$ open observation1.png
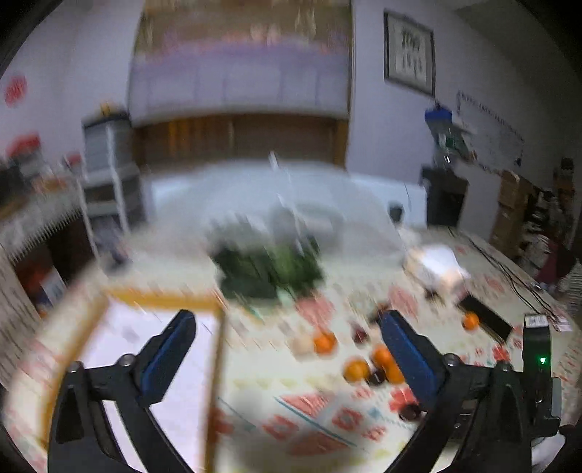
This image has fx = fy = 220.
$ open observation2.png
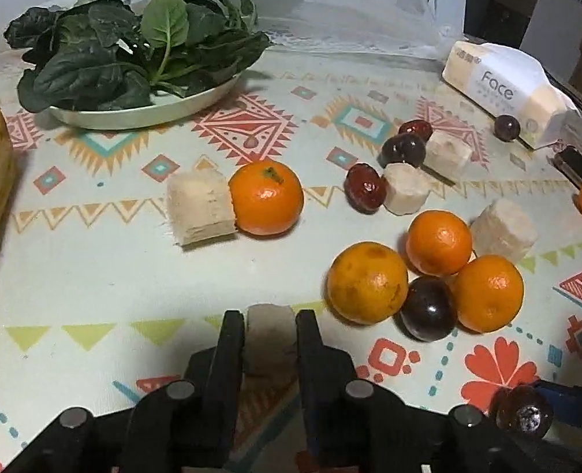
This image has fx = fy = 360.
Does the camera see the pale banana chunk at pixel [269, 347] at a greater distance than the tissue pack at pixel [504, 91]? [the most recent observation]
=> Nope.
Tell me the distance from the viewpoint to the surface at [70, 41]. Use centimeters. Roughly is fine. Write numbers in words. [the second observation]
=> Twenty centimetres.
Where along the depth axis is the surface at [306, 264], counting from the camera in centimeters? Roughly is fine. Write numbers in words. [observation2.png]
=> Seventeen centimetres.
